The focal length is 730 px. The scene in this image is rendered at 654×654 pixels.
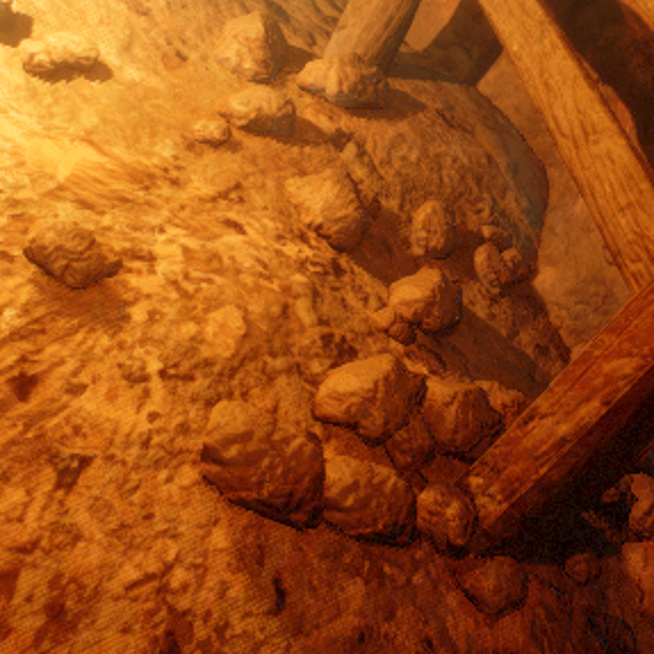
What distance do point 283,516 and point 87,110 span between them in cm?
181

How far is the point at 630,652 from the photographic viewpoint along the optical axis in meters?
2.21

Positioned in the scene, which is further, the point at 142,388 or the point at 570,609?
the point at 570,609

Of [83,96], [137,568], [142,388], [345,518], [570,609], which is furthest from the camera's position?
[83,96]

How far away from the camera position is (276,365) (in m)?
2.24

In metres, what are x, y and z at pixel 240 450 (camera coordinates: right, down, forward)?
(-0.18, 0.28, 1.86)

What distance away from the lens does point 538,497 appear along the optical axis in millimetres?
1913

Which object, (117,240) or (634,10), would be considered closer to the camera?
(117,240)

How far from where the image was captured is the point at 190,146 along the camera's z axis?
2979 millimetres

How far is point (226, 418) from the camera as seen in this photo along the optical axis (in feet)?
6.24

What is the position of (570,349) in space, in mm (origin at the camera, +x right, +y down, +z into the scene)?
(1097, 100, 3157)

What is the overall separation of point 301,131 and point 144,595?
212 cm

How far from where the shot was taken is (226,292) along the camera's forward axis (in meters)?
2.37

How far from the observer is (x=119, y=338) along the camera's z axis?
2.13m

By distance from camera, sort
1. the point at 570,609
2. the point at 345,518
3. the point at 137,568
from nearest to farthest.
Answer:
the point at 137,568 < the point at 345,518 < the point at 570,609

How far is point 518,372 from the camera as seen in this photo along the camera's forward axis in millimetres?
2921

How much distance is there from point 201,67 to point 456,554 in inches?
93.3

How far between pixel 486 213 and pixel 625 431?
6.23ft

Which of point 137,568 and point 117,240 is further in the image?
point 117,240

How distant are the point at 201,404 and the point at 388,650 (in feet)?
2.50

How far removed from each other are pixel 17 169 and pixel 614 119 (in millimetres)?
1905

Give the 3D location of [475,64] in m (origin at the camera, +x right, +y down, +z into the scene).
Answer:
(0.86, -1.53, 4.01)

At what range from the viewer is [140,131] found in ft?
9.68
